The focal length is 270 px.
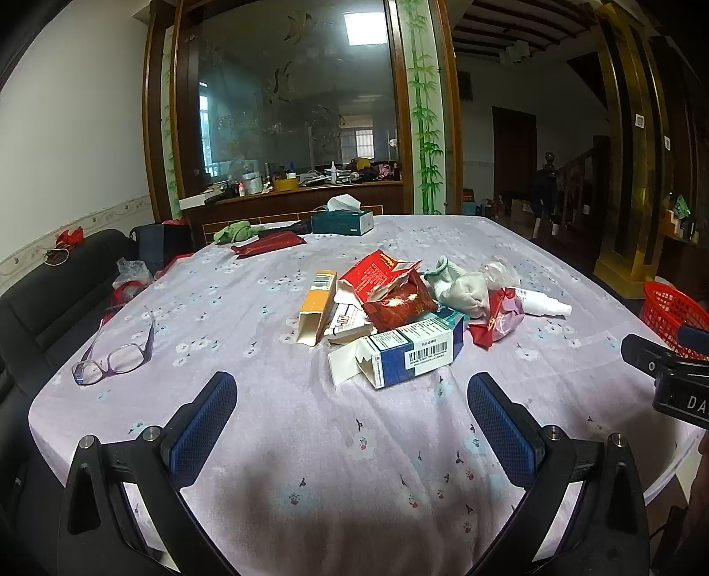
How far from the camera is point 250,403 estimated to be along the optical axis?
0.21m

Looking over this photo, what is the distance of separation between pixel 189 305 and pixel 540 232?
12.221 ft

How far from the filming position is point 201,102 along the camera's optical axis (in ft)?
3.82

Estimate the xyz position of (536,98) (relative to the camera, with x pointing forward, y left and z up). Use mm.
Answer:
(3165, -3411, 3652)

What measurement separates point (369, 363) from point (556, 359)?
0.20 meters

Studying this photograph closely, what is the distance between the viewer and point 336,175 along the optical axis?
3.968 ft

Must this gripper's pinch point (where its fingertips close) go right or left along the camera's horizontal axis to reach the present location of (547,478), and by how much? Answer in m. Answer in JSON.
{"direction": "right", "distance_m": 0.049}

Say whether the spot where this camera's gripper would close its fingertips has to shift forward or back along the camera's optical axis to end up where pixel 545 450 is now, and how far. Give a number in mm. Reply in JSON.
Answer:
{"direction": "back", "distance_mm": 76}

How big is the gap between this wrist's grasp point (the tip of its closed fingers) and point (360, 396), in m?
0.10

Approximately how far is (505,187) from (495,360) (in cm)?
514.2

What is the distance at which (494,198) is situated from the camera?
4301mm

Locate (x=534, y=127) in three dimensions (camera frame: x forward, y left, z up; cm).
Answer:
(349.4, -335.5, 310.4)

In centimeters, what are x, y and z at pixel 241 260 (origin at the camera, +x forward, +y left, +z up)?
(57.1, 24.8, 7.7)

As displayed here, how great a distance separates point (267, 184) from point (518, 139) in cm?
478.7

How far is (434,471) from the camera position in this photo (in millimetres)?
144

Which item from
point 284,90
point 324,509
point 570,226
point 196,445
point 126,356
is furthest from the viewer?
point 570,226

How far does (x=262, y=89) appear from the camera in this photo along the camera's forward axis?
1.11m

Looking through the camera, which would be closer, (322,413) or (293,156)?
(322,413)

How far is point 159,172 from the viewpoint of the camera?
1.25m

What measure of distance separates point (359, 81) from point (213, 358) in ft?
4.63

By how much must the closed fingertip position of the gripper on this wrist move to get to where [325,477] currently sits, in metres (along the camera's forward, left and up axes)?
(0.017, 0.018, -0.083)

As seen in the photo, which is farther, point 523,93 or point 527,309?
point 523,93

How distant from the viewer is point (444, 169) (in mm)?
1271

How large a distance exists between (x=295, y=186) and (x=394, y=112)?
24.79 inches

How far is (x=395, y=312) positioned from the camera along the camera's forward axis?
26.6 cm

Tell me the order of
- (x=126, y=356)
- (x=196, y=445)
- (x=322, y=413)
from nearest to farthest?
(x=196, y=445) → (x=322, y=413) → (x=126, y=356)

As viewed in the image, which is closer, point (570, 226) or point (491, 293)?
point (491, 293)
